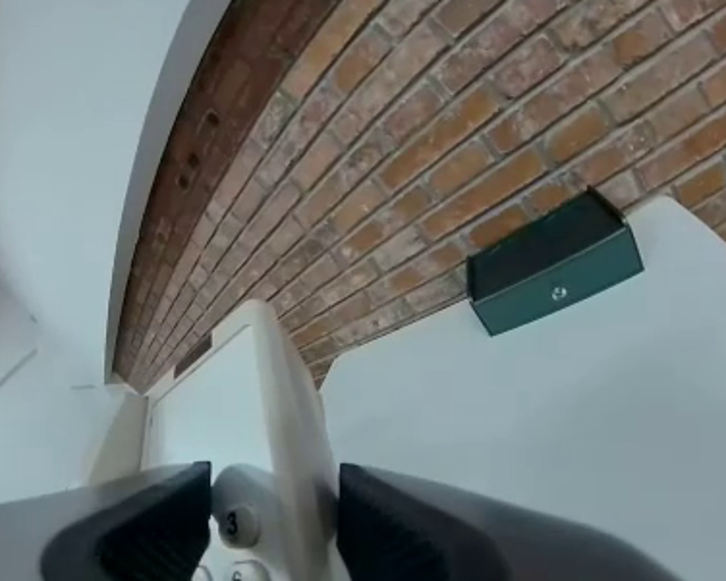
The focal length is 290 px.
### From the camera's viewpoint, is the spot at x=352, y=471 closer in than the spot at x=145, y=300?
Yes

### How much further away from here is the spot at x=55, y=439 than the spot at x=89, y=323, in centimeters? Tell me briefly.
by 23.7cm

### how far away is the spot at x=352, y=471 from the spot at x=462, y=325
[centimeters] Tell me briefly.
52.2cm

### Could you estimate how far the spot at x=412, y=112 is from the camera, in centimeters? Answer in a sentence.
Its depth is about 46.3cm.

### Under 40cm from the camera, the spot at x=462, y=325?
No

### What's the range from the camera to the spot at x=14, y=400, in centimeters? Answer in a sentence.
The camera is 118.3cm from the spot at x=14, y=400.

